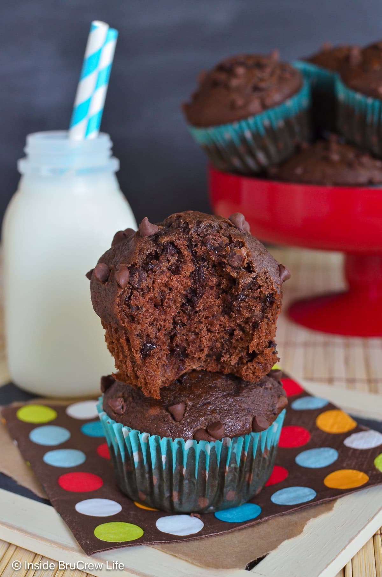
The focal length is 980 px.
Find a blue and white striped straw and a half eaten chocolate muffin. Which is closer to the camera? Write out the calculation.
Blue and white striped straw: pixel (93, 82), depth: about 44.0 cm
Half eaten chocolate muffin: pixel (188, 299), depth: about 35.6 cm
Comparison: 35.6 < 44.0
Answer: half eaten chocolate muffin
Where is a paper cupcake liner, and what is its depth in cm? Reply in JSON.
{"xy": [191, 466], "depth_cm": 35.8}
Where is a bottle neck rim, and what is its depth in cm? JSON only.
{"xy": [67, 154], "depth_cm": 43.7}
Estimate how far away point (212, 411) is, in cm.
35.7
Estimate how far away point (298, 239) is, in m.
0.534
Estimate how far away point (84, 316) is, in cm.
44.3
